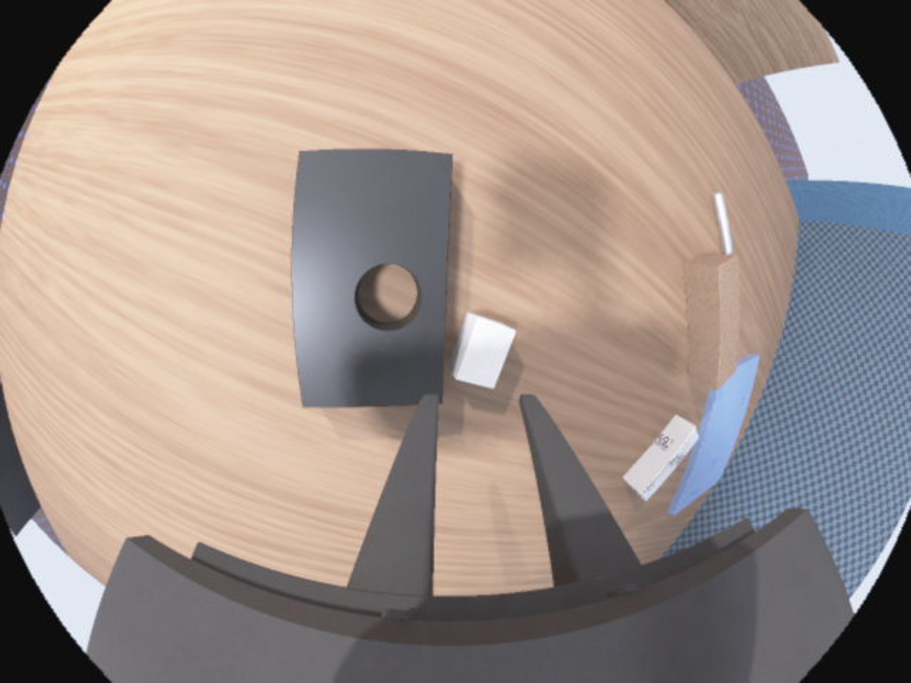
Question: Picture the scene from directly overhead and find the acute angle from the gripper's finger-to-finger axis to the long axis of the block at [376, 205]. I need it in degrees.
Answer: 88

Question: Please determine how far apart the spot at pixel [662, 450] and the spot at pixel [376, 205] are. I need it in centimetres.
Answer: 27.9

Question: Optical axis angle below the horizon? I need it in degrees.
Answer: 70

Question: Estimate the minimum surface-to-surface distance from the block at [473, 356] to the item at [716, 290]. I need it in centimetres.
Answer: 16.0

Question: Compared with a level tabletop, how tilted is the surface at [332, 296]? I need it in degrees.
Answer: 0

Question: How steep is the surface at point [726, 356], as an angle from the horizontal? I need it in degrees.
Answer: 1

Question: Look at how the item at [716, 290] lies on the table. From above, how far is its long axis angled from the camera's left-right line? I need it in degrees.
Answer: 71

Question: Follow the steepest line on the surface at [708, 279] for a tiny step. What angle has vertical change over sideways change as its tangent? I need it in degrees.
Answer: 90

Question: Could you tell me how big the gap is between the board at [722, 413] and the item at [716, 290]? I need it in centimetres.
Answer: 2.5

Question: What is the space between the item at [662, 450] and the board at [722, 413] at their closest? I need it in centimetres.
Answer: 5.0

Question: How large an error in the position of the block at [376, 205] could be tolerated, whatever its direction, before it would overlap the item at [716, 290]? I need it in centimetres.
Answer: 18.6

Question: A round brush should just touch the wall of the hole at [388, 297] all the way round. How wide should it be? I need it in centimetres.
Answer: 2.8

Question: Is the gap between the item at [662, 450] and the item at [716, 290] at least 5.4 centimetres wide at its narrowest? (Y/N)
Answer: N

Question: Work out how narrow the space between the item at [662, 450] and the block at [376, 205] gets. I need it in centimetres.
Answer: 19.7

